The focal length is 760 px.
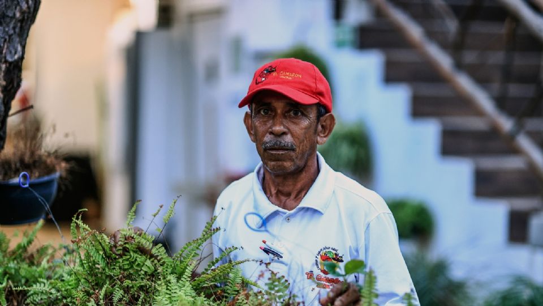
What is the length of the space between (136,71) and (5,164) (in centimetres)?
644

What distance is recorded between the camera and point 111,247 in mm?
2078

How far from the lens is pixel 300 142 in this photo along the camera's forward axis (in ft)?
7.37

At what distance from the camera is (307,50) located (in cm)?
618

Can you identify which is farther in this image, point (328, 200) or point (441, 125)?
point (441, 125)

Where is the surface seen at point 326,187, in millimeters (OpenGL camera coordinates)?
(162, -103, -2256)

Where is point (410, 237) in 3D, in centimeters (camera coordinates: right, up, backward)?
(96, -58, -523)

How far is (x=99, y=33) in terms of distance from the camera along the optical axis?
1187cm

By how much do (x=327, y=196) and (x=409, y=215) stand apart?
3016 millimetres

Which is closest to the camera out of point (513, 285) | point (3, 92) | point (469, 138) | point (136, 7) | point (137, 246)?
point (137, 246)

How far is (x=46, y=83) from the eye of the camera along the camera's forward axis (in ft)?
39.3

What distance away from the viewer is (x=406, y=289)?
2072mm

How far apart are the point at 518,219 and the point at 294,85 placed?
9.63 ft

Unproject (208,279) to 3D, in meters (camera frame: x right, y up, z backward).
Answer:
(-0.17, -0.34, -2.03)

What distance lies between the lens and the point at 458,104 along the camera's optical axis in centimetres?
569

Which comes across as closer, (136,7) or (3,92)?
(3,92)

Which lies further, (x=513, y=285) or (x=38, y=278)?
(x=513, y=285)

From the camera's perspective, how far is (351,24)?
19.8 ft

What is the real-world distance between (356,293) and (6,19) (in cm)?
141

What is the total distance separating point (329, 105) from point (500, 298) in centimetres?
254

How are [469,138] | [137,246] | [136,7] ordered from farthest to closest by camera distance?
[136,7] → [469,138] → [137,246]

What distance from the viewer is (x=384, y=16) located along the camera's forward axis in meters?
6.45

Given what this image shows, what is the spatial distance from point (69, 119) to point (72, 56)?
0.98 m
